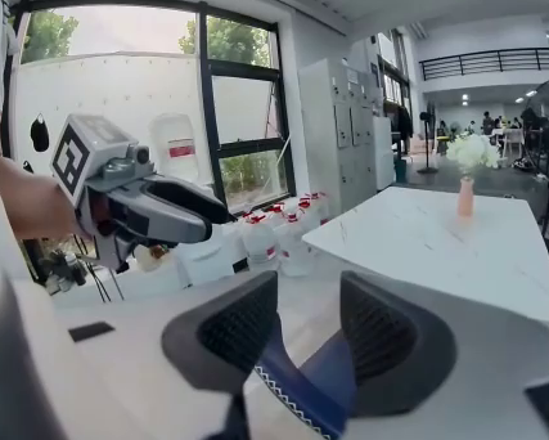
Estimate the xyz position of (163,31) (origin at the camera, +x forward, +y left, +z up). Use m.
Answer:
(1.139, 1.089, 1.568)

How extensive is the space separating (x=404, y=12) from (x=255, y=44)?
205.1cm

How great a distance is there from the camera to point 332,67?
1.406 m

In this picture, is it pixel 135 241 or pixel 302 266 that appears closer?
pixel 135 241

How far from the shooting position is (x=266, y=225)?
159.4cm

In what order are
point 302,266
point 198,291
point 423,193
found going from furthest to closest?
point 302,266, point 198,291, point 423,193

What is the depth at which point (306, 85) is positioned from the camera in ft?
5.424

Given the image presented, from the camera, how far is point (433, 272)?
35.8 cm

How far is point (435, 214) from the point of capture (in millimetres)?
581

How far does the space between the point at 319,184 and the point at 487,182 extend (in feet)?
8.998

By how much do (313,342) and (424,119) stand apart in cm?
346.6

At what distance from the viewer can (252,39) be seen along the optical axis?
5.297ft

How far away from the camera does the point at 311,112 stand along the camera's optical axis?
5.732ft

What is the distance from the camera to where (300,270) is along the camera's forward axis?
62.58 inches

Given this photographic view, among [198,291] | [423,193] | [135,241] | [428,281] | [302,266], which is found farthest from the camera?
[302,266]

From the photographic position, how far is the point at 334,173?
5.902 ft

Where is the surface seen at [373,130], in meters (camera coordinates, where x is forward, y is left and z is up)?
(2.011, -1.218, 1.080)

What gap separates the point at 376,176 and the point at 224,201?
1.878 meters

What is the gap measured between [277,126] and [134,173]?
2.202 metres

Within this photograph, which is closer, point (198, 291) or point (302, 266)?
point (198, 291)

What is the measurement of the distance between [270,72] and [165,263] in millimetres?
2124

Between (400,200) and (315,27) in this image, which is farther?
(315,27)

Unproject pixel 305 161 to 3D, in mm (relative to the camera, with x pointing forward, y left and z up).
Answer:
(2076, -339, 650)
